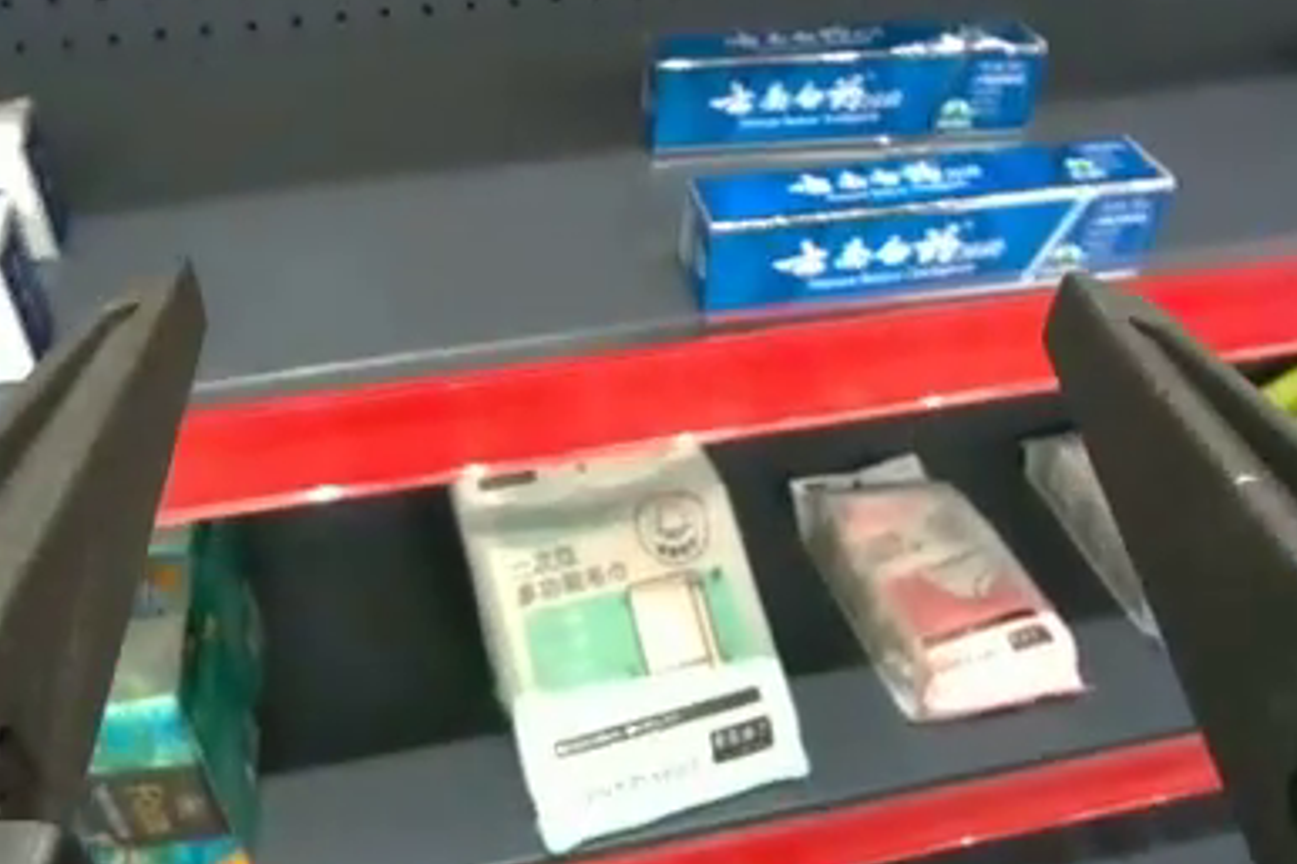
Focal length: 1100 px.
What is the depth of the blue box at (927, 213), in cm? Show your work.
True size ≈ 5.1 cm
Endpoints: (923, 155), (934, 289)
Size in pixels = √((934 − 923)² + (289 − 155)²) = 134 px
Distance = focal length × true size ÷ size in pixels = 1100 × 5.1 ÷ 134 = 41.9 cm
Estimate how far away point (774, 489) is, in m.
0.878
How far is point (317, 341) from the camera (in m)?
0.408
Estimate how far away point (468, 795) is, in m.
0.688
